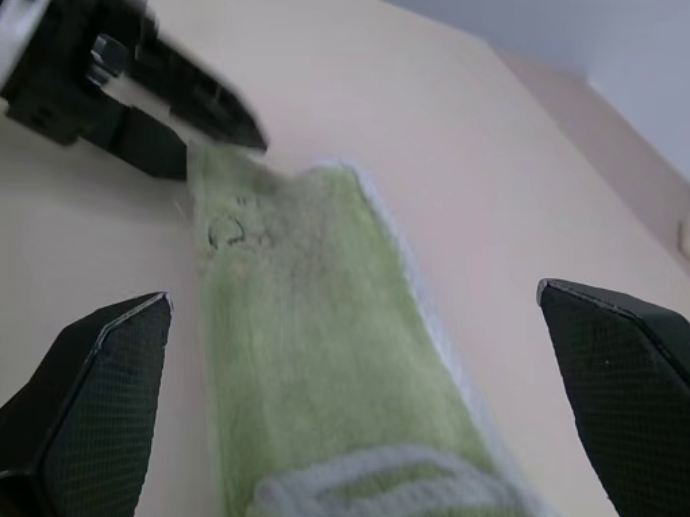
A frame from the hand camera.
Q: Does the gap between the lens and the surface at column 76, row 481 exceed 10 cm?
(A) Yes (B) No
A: B
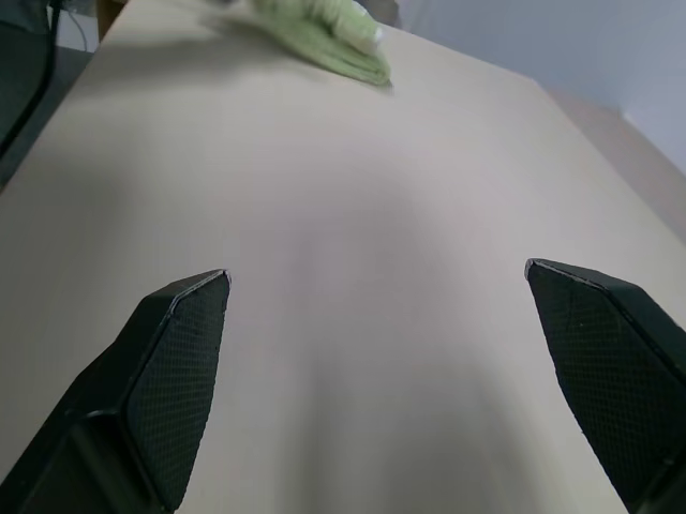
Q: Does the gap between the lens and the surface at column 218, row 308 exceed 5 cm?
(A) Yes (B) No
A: A
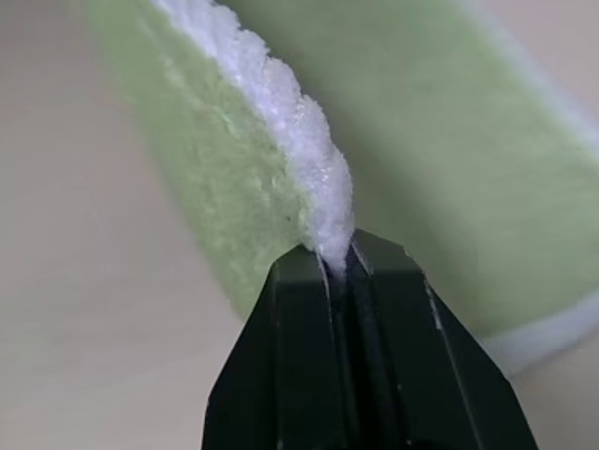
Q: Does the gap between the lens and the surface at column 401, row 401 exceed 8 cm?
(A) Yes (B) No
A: B
